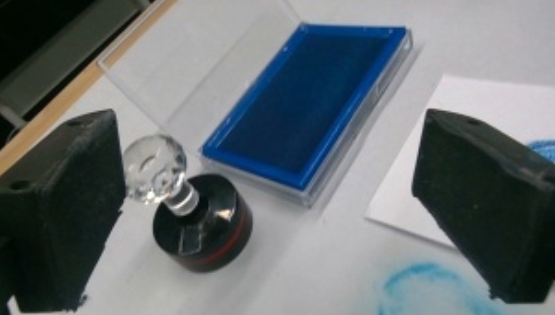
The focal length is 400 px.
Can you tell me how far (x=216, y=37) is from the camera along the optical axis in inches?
13.78

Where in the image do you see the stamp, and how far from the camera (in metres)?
[203,220], 0.209 metres

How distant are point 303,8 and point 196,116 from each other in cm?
14.0

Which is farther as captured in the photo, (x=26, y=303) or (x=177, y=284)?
(x=177, y=284)

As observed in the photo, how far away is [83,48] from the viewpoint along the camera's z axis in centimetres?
168.0

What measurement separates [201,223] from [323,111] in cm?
9.9

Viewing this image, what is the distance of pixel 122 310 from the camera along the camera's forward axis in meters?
0.221

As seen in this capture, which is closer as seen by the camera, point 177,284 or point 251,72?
point 177,284

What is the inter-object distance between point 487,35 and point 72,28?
5.774 feet

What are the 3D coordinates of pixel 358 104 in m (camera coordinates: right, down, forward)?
(0.047, -0.031, 0.238)

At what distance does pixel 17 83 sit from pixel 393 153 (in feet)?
5.619

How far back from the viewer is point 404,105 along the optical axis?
0.244 m

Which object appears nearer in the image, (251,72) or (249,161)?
(249,161)

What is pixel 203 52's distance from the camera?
0.344 m

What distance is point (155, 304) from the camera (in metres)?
0.216

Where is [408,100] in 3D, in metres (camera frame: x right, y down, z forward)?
(0.078, -0.034, 0.245)

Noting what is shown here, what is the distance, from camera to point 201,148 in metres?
0.260

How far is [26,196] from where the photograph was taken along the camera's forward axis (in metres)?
0.065
